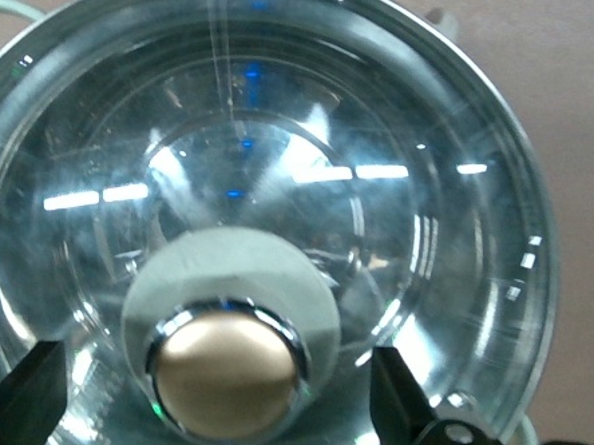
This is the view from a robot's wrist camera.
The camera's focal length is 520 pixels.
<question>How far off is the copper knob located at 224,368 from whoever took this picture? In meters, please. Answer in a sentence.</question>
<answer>Measured from the camera, the copper knob located at 224,368 is 0.136 meters away.</answer>
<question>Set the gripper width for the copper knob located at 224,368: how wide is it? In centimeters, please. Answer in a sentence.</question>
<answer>For the copper knob located at 224,368, the width is 3.7 centimeters.</answer>
